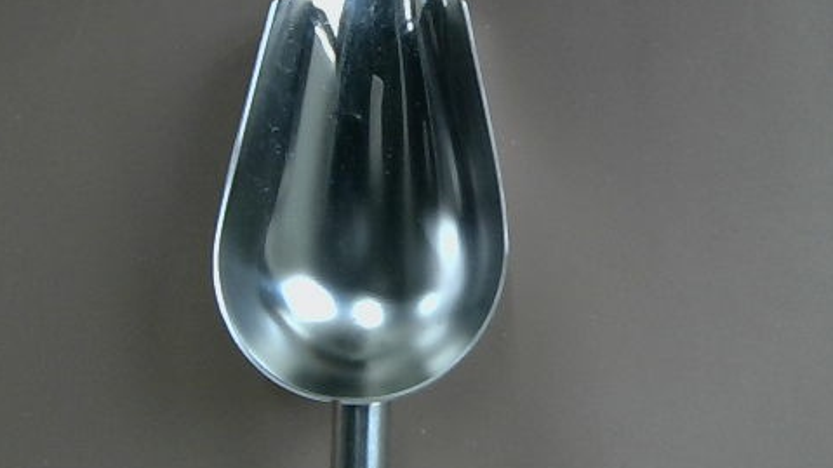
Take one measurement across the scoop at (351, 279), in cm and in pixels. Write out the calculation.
Physical size: about 9.3 cm
Edge pixels: (214, 279), (501, 279)
Apparent size = 501 - 214 = 287 px
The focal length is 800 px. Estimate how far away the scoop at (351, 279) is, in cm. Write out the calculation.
Distance from the camera = focal length * physical size / apparent size = 800 * 9.3 / 287 = 25.9 cm
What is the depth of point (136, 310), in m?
0.286
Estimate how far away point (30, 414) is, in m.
0.288
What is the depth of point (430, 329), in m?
0.263
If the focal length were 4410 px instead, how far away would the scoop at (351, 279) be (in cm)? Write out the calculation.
Distance from the camera = focal length * physical size / apparent size = 4410 * 9.3 / 287 = 142.9 cm
